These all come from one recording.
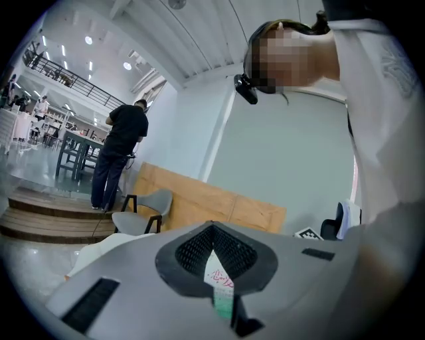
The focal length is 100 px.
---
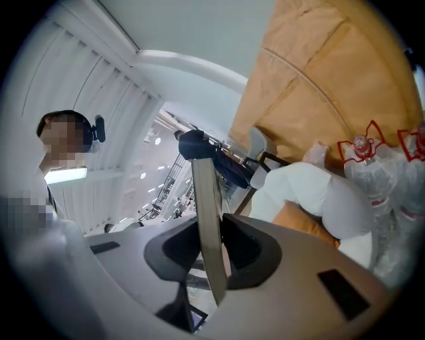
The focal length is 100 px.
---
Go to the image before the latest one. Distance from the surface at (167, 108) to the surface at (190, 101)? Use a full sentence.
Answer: The actual distance between the surface at (190, 101) and the surface at (167, 108) is close to 70cm.
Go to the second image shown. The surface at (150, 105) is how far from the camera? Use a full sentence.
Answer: Along the camera's viewing axis, the surface at (150, 105) is 182cm out.
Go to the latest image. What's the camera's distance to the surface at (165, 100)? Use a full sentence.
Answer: Along the camera's viewing axis, the surface at (165, 100) is 194cm out.
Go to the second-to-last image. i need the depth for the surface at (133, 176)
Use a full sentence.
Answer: From the lens, the surface at (133, 176) is about 154cm away.
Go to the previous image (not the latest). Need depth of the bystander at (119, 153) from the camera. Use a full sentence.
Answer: The distance between the lens and the bystander at (119, 153) is 98cm.
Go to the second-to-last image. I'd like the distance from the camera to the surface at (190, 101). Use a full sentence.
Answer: In camera coordinates, the surface at (190, 101) has a depth of 150cm.
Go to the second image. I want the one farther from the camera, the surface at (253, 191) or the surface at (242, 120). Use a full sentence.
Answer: Depth comparison of the surface at (253, 191) and the surface at (242, 120): the farther is the surface at (253, 191).
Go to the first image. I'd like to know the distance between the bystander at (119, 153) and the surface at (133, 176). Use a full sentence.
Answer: A straight line from the bystander at (119, 153) to the surface at (133, 176) would be 71cm long.
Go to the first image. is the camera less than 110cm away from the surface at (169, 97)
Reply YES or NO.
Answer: NO
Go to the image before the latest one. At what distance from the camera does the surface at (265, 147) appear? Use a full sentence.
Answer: The depth at the surface at (265, 147) is 102cm.
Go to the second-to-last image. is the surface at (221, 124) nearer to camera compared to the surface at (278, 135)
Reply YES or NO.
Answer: NO
